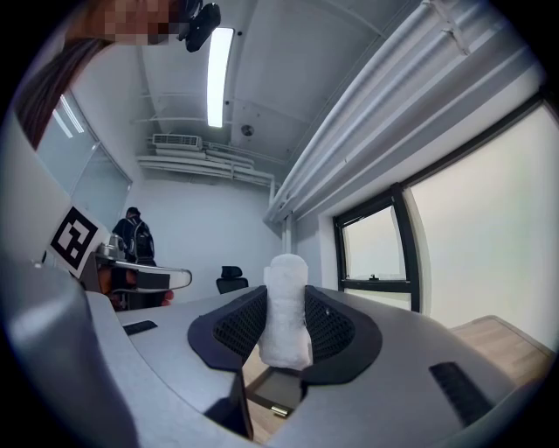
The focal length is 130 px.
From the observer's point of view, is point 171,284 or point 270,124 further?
point 270,124

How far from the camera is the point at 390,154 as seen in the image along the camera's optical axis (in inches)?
30.96

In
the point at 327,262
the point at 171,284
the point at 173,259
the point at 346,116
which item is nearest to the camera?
the point at 171,284

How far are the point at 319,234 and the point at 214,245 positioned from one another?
1802mm

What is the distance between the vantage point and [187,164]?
2082 millimetres

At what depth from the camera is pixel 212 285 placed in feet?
6.452

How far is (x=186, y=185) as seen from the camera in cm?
233.2

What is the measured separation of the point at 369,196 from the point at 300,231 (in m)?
1.276

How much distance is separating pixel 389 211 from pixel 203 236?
8.964 ft

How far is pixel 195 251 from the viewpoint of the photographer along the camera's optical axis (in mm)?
2043

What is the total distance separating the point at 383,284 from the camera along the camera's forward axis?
99.0 cm

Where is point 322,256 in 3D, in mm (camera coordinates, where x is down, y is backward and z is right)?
(435, -1558, 488)

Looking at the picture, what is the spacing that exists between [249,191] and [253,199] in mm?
206

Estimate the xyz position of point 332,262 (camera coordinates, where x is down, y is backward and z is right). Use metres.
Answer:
(0.515, -1.577, 0.625)

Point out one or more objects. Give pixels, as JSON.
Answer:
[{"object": "roll", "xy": [284, 309]}]

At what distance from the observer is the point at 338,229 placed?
1686 millimetres

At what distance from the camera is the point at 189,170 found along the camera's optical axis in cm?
211.9

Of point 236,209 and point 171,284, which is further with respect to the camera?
point 236,209
